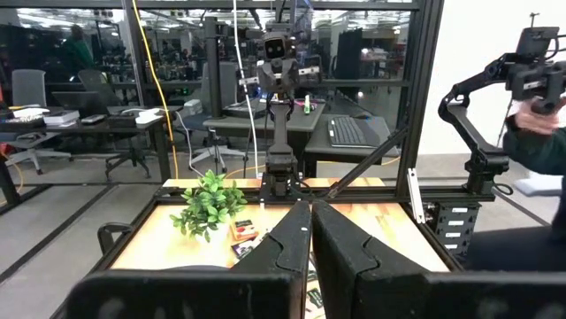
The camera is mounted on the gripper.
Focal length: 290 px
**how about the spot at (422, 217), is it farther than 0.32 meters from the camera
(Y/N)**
Y

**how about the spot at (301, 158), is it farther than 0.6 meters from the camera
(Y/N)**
Y

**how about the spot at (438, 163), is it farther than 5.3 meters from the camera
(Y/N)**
N

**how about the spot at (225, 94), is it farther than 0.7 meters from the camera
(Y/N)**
Y

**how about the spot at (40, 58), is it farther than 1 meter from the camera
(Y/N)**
Y

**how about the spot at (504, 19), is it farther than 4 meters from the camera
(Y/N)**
N

